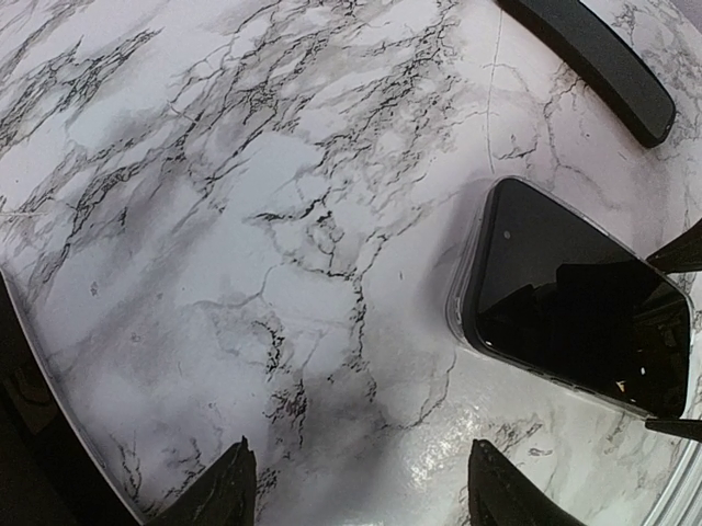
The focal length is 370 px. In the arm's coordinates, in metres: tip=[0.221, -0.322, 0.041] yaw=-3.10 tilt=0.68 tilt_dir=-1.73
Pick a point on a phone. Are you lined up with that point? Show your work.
Phone: at (552, 298)
Where the gripper would land, going straight down: (347, 438)
Offset right in the image ≈ 0.079 m
Offset up in the image ≈ 0.048 m
Image right, in the arm's axes = (cos(yaw), sin(yaw)) = (cos(-3.10), sin(-3.10)) = (-0.999, -0.042)
Image up, in the arm's axes = (-sin(yaw), cos(yaw)) = (0.042, -0.999)
Move = offset right × image right + offset up × image up = 0.079 × (-0.999, -0.042) + 0.048 × (0.042, -0.999) = (-0.077, -0.051) m
New position = tip + move = (0.221, -0.322) + (-0.077, -0.051) = (0.144, -0.373) m
Length of the move = √((-0.077)² + (-0.051)²) = 0.092 m
Lined up (within 0.02 m)? 0.092 ≥ 0.02, so no
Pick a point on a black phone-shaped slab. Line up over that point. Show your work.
Black phone-shaped slab: at (566, 26)
Where the gripper would land, going straight down: (347, 438)
Offset right in the image ≈ 0.146 m
Offset up in the image ≈ 0.227 m
Image right, in the arm's axes = (cos(yaw), sin(yaw)) = (cos(-3.10), sin(-3.10)) = (-0.999, -0.042)
Image up, in the arm's axes = (-sin(yaw), cos(yaw)) = (0.042, -0.999)
Move = offset right × image right + offset up × image up = 0.146 × (-0.999, -0.042) + 0.227 × (0.042, -0.999) = (-0.136, -0.233) m
New position = tip + move = (0.221, -0.322) + (-0.136, -0.233) = (0.085, -0.555) m
Length of the move = √((-0.136)² + (-0.233)²) = 0.270 m
Lined up before the move (within 0.02 m)? 0.270 ≥ 0.02, so no
